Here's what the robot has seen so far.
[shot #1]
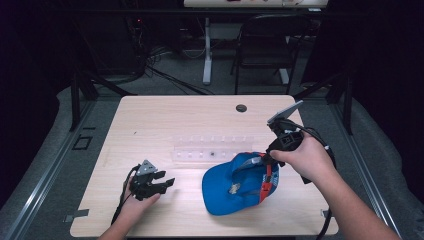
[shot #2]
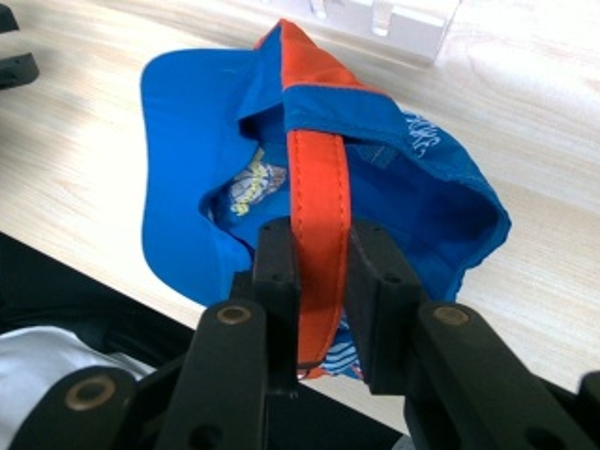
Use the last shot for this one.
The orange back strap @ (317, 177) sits 0.119 m from the camera.
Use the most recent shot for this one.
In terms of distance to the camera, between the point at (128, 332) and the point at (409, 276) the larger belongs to the point at (128, 332).
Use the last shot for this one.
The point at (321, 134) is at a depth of 0.130 m.
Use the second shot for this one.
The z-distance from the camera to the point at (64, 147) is 0.339 m.
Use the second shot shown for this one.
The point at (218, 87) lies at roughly 0.264 m from the camera.
